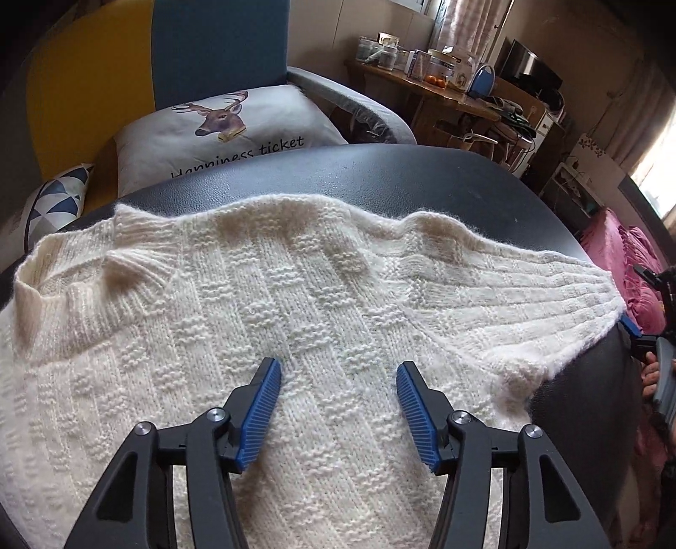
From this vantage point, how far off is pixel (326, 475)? 9.2 cm
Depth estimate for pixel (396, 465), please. 9.8 cm
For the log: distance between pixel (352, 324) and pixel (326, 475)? 8.0 cm
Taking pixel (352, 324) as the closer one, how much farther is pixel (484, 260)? 5.8 cm
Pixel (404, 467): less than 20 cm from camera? yep
